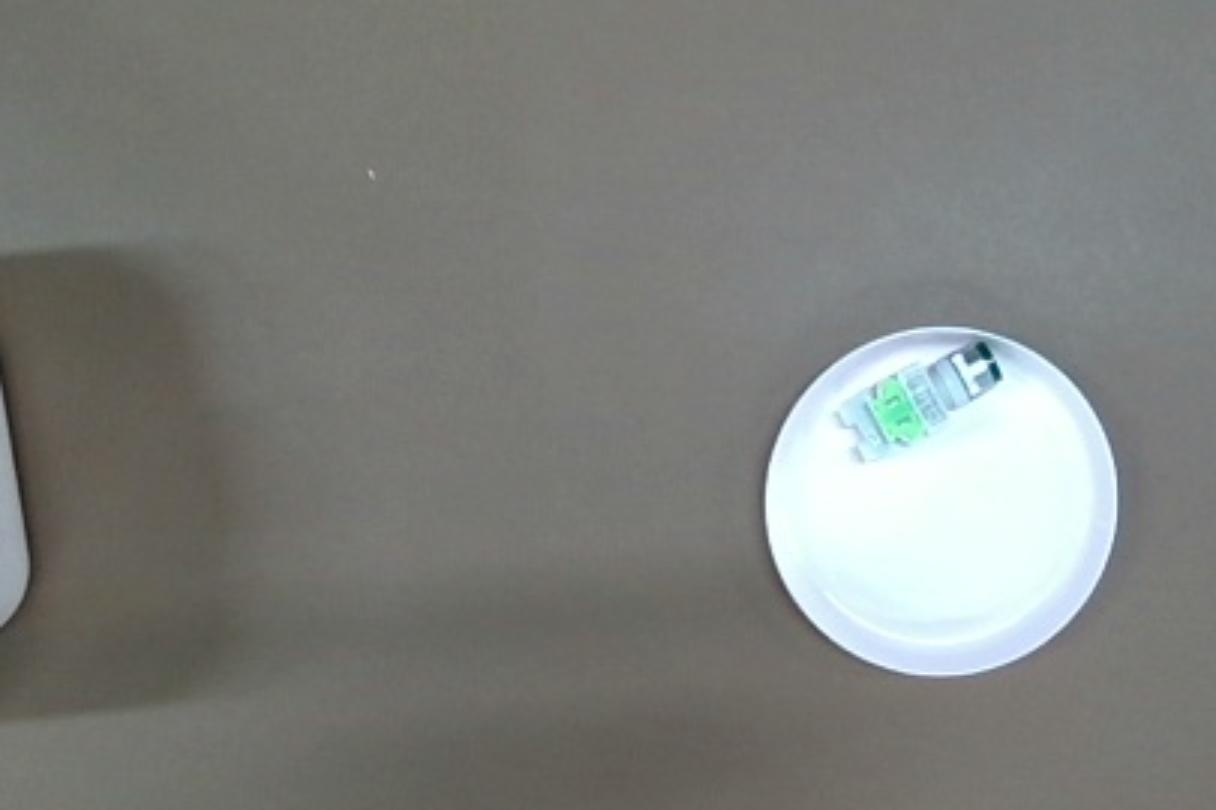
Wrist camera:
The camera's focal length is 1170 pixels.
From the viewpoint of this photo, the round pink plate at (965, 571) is 24.8 inches away.
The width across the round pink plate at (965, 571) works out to 7.4 inches.
